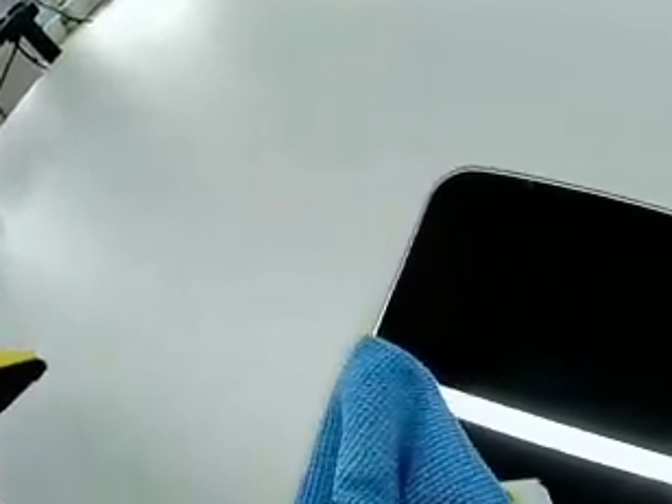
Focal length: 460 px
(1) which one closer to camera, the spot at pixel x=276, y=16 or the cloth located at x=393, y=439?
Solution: cloth located at x=393, y=439
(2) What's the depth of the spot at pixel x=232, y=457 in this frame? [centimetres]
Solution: 14.9
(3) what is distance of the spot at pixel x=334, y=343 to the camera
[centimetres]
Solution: 16.0
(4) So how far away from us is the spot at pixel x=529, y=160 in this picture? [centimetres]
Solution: 17.4
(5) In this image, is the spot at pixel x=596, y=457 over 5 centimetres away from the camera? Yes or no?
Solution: Yes
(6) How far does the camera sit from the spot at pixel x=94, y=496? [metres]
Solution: 0.158
